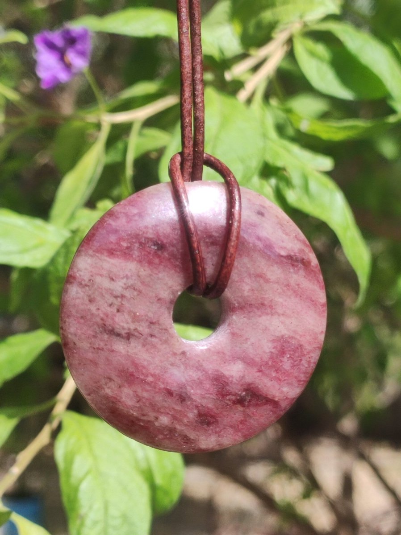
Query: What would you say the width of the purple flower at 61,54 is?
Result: 0.018 m.
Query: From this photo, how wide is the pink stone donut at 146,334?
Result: 0.045 m.
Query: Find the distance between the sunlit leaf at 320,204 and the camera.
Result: 0.170 m.
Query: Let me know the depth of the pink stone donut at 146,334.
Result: 0.130 m.
